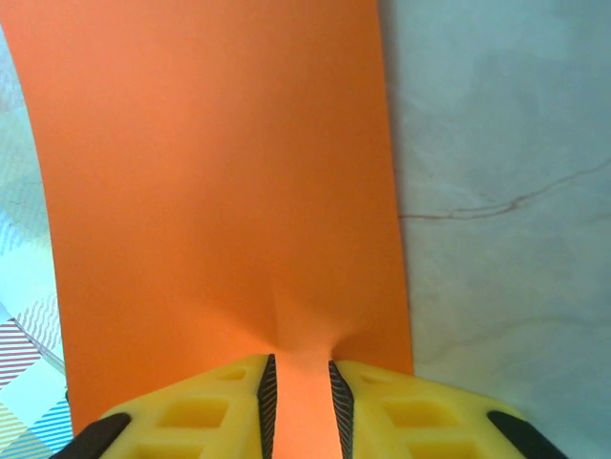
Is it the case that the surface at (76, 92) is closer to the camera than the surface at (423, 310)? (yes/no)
no
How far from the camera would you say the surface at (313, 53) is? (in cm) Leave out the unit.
4.9
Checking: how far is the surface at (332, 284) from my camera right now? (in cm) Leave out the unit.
7.3
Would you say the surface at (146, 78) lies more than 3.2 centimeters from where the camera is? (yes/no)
yes
